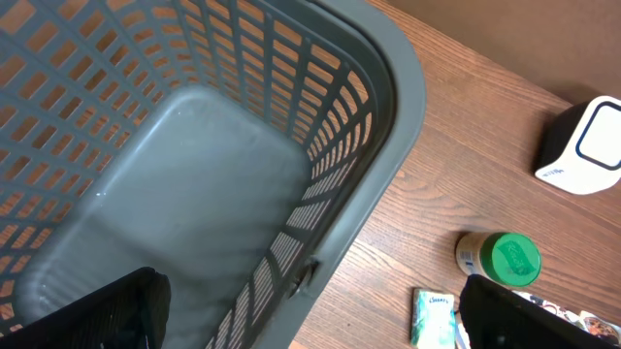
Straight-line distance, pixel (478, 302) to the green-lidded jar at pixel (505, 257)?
~35.9 cm
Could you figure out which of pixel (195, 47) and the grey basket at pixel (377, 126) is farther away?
My answer is pixel (195, 47).
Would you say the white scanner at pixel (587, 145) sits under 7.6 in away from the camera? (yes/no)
no
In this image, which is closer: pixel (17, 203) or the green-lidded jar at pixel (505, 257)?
pixel (17, 203)
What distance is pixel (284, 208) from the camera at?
Approximately 42.2 cm.
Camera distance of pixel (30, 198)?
It's 32.0 cm away.
